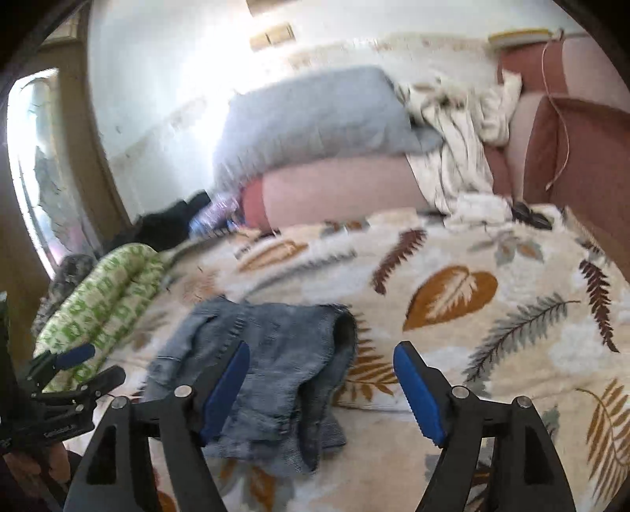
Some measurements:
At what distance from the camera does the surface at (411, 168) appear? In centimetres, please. 52.8 centimetres
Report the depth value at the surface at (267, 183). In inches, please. 25.3 inches
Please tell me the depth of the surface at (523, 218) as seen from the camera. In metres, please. 0.386 metres
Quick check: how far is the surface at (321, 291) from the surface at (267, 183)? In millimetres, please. 409 millimetres
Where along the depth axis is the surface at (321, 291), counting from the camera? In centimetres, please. 39.9 centimetres
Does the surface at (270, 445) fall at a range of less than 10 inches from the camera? Yes
